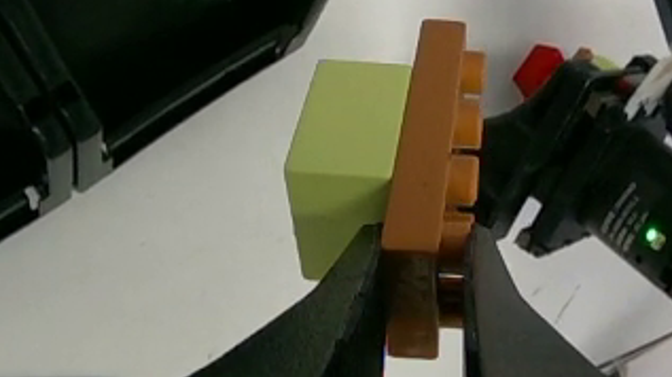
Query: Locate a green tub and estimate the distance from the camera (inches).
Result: I don't see any green tub in this image.
Query: Give a pixel on the yellow-green brick, and its distance along the optical axis in inches.
Result: [346, 164], 6 in
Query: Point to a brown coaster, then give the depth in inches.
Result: I'd need a view that shows the brown coaster, and this one doesn't.
